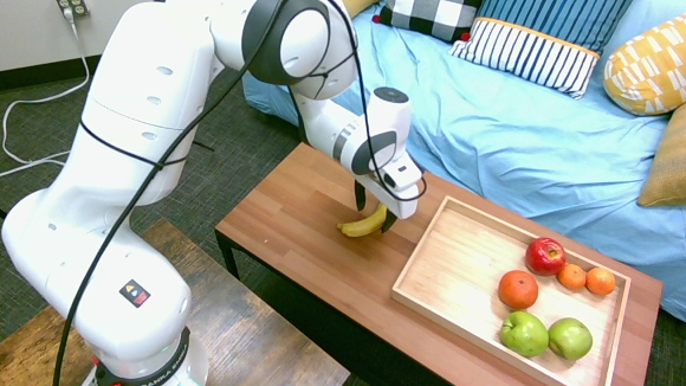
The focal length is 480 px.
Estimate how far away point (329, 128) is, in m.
0.878
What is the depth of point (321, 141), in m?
0.889
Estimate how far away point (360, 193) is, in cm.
110.7
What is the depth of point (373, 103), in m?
0.880
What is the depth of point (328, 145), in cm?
88.0
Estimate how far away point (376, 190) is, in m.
1.028
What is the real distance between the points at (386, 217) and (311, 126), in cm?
29.9
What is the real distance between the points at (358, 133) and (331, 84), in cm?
21.0
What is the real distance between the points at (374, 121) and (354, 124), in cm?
3.7
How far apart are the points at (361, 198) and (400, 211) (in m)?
0.149
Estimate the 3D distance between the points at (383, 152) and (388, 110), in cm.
7.7
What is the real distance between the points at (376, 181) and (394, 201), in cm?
6.0
